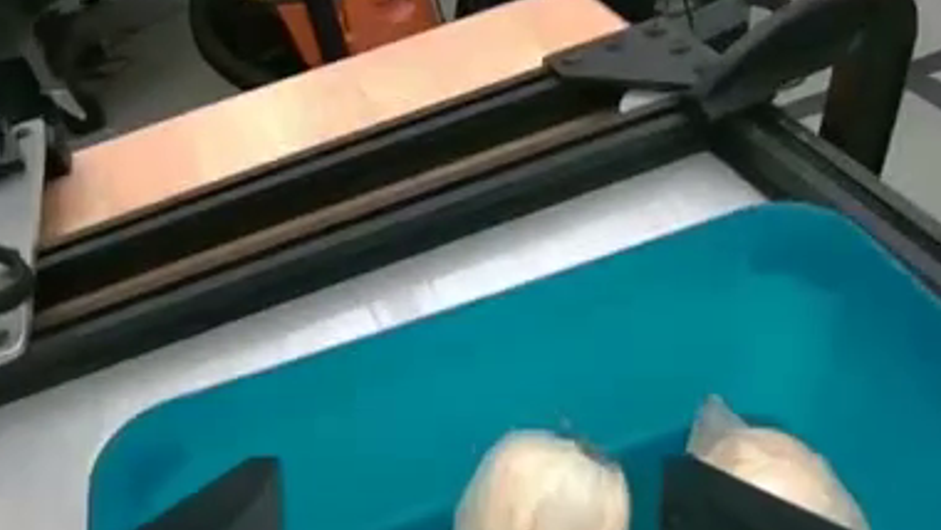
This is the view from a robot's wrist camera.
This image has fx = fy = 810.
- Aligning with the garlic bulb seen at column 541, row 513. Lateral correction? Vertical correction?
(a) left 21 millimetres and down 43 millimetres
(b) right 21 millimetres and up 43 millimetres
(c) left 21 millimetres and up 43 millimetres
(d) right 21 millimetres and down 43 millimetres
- d
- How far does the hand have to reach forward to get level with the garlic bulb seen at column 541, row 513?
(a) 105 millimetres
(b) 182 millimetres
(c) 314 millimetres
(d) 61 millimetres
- d
